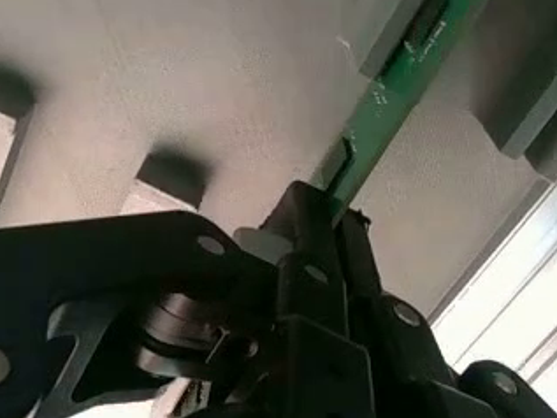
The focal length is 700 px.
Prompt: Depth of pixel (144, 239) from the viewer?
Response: Estimated at 4.3 inches.

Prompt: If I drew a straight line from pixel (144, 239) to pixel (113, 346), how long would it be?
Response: Straight line: 0.7 inches.

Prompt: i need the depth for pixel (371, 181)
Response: The depth is 7.1 inches.

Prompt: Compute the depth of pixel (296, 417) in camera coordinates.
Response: Approximately 3.1 inches.

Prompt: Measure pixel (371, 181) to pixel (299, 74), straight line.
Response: Around 1.3 inches.

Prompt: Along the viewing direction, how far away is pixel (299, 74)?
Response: Looks like 6.6 inches.

